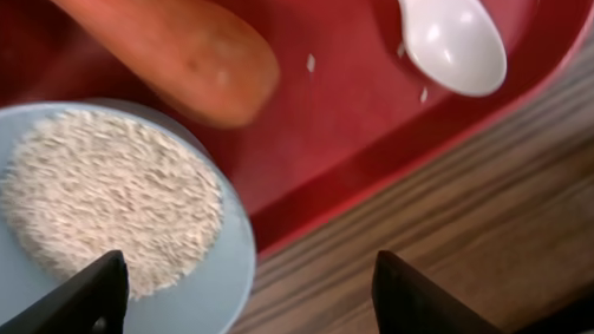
**Question:** Do you see a red tray anywhere? Answer yes or no.
**Answer:** yes

**Question:** Is the gripper lined up with the orange carrot at (136, 21) to within 4 centimetres? Answer yes or no.
**Answer:** no

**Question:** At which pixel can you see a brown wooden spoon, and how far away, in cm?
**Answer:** no brown wooden spoon in view

**Question:** Euclidean distance, fingertips → the white spoon? Use cm.
**Answer:** 12.7

